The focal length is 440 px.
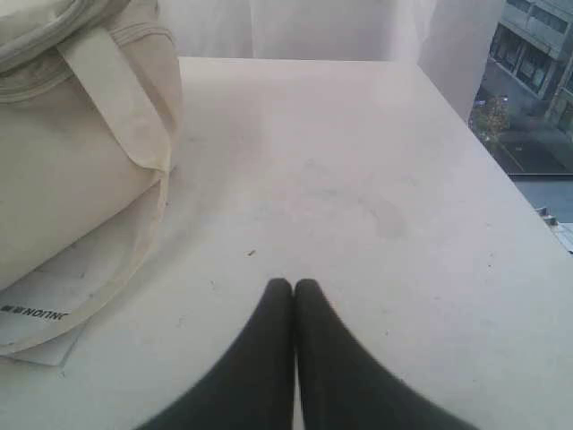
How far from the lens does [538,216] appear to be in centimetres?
40.8

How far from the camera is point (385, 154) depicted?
0.48m

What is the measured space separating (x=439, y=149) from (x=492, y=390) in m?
0.29

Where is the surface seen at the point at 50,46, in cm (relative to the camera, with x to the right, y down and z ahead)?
(-17.2, -11.0, 32.6)

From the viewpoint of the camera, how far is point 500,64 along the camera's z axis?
2.85m

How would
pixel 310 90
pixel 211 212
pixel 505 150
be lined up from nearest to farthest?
pixel 211 212 < pixel 310 90 < pixel 505 150

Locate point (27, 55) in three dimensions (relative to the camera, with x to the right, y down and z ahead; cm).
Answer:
(-18.3, -10.0, 31.7)

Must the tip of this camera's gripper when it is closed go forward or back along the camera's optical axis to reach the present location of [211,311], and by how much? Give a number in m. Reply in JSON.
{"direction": "forward", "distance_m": 0.185}

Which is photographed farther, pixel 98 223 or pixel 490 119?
pixel 490 119

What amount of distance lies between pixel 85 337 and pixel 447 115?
48.3 centimetres

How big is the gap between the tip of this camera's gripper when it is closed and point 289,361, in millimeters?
28

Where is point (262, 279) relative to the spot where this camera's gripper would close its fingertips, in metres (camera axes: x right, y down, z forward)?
(-0.018, 0.028, 0.211)

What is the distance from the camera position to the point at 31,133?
1.027 ft

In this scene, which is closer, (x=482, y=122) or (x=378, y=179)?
(x=378, y=179)

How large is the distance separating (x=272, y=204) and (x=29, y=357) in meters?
0.22

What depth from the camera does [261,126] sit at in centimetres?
52.4

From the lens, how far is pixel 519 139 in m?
2.27

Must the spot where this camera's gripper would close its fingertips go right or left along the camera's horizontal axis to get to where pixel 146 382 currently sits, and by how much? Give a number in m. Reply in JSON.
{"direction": "left", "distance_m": 0.083}

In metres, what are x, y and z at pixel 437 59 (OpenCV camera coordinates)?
(0.264, -0.237, 0.772)

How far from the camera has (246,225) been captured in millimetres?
380

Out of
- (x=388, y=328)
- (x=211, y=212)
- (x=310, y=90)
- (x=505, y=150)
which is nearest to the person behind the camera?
(x=388, y=328)

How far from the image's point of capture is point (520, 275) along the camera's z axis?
346mm

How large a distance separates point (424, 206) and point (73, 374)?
0.31m

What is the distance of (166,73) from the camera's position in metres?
0.38

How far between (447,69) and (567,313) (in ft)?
1.85

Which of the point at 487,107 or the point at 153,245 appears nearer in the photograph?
the point at 153,245

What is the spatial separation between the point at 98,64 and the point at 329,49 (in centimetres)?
50.7
